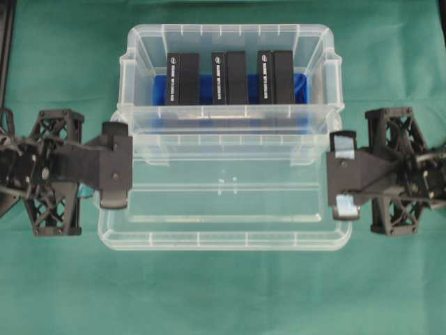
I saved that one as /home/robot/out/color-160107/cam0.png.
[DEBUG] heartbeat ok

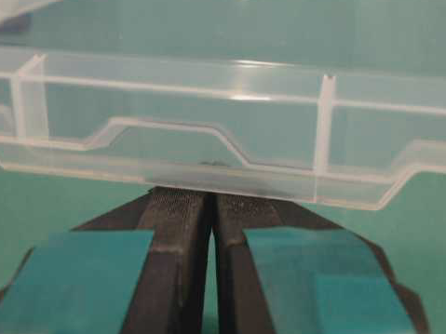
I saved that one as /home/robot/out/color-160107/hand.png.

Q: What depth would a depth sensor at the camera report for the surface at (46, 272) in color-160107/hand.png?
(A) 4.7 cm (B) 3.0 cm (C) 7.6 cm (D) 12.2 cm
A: (C) 7.6 cm
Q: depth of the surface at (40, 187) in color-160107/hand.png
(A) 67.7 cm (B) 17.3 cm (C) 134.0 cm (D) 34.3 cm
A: (D) 34.3 cm
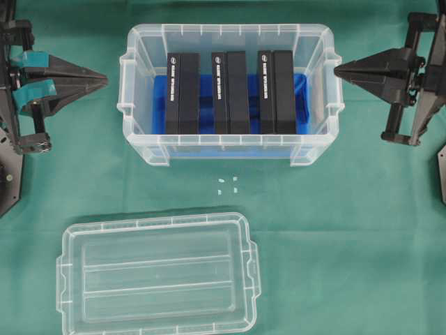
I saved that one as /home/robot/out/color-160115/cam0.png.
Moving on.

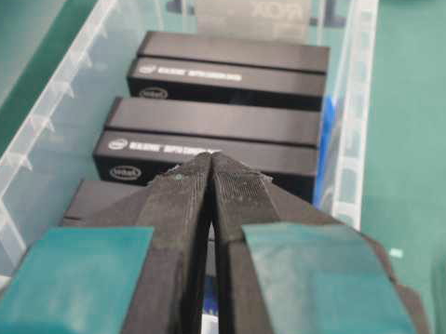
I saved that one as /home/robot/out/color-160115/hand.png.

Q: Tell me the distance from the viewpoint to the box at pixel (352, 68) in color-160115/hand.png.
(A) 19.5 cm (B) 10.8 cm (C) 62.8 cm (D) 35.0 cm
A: (D) 35.0 cm
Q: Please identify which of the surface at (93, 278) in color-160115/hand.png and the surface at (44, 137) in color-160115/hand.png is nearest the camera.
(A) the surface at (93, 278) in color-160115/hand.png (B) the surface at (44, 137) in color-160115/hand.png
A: (A) the surface at (93, 278) in color-160115/hand.png
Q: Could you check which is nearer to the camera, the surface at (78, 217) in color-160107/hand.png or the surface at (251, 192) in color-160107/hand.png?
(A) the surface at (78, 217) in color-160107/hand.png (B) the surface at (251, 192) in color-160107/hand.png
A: (B) the surface at (251, 192) in color-160107/hand.png
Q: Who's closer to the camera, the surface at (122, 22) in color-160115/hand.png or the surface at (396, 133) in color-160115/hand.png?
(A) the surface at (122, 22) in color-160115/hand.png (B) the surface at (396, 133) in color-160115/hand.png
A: (A) the surface at (122, 22) in color-160115/hand.png
